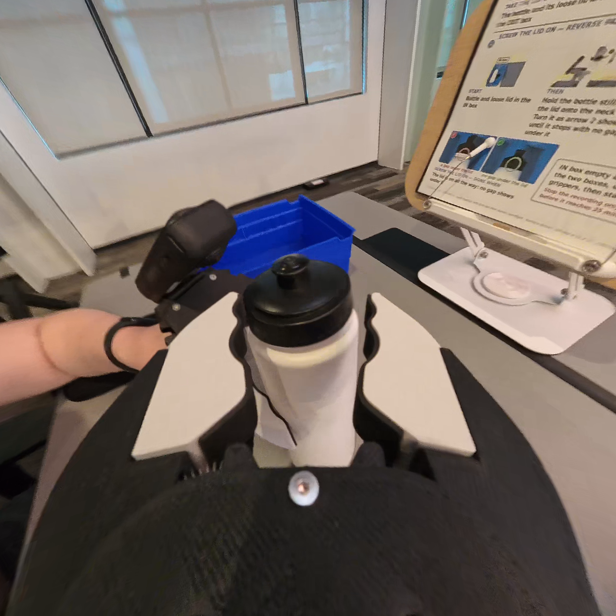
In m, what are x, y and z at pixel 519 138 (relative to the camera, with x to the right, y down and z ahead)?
(0.230, -0.184, 0.280)

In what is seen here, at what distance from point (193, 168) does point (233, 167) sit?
37.6 centimetres

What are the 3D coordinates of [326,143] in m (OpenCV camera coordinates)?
(0.208, -1.856, 2.917)

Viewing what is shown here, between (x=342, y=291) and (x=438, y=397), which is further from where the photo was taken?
(x=342, y=291)

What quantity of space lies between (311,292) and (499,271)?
0.450 meters

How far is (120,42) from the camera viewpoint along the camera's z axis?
1.868 metres

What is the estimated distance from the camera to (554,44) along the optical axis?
24.9 centimetres

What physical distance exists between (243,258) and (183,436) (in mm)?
535

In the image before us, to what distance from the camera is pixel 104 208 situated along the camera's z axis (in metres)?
2.284

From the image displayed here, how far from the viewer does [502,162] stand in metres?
0.296

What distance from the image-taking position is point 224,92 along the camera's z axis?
230.5 centimetres

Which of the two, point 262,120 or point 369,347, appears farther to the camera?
point 262,120

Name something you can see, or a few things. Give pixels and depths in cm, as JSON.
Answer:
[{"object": "blue bin", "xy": [293, 230], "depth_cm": 58.2}, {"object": "grey tabletop", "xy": [583, 416], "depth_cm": 27.0}, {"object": "white stand", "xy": [520, 313], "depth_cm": 37.4}, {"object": "printed instruction sheet", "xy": [533, 116], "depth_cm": 26.9}]

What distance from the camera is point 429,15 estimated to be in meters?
2.461

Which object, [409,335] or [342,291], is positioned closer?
[409,335]

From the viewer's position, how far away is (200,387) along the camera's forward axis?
0.250ft

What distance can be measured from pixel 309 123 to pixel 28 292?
9.798 ft

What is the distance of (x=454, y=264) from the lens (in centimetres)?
47.5
